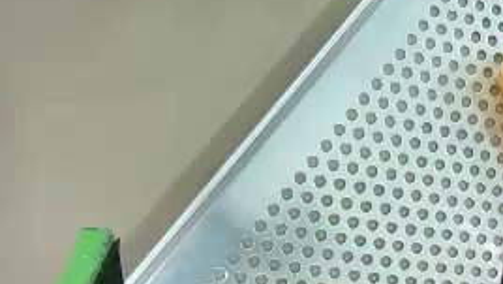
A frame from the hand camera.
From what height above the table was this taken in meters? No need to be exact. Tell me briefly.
It's 0.26 m up.
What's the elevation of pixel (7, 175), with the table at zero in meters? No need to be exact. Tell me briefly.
Its height is 0.00 m.
